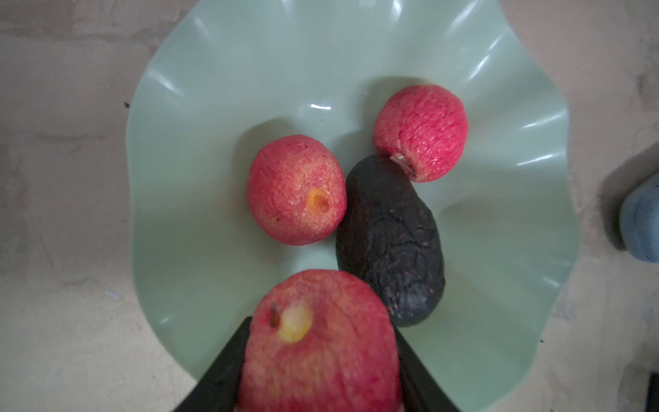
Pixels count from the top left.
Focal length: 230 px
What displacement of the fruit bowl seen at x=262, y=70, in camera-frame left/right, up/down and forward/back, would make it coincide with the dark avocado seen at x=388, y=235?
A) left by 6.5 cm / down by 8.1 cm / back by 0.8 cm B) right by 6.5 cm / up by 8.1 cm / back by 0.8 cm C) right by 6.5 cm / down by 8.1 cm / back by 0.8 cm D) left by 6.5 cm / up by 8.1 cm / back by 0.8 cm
C
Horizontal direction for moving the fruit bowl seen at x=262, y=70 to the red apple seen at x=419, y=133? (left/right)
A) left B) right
B
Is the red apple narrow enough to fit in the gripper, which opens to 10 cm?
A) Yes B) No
A
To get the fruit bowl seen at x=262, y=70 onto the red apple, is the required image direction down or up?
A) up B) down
B
